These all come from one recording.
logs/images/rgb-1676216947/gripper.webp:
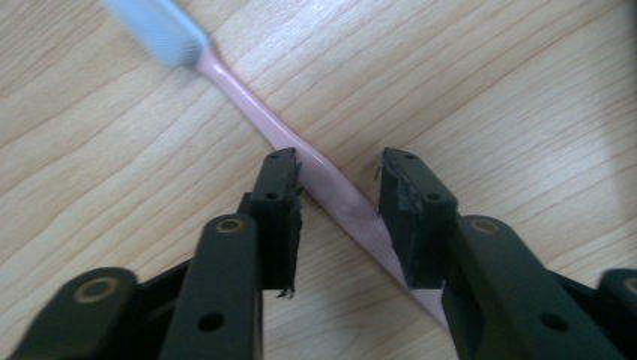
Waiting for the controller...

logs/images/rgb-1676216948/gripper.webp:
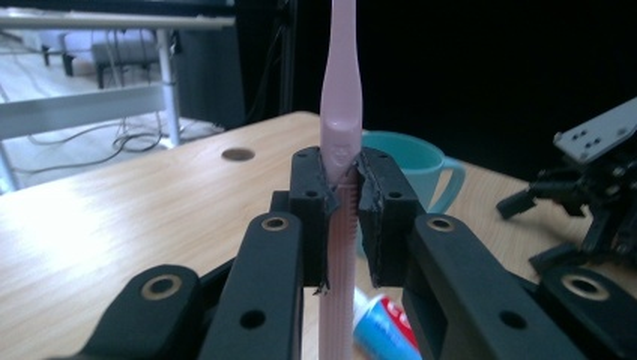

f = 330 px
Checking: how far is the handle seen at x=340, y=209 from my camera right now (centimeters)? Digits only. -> 9.9
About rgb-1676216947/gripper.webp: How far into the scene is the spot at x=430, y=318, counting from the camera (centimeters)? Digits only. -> 12.5
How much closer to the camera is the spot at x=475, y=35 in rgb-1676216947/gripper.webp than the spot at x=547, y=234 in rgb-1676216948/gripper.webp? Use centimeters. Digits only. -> 28.0
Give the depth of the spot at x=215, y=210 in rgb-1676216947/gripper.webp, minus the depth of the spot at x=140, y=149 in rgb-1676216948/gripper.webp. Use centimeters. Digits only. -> -168.6
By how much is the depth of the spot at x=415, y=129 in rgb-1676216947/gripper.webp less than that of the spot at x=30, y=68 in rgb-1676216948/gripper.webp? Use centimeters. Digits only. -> 287.9
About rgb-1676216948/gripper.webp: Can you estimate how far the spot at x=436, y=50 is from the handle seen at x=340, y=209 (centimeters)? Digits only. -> 104.3
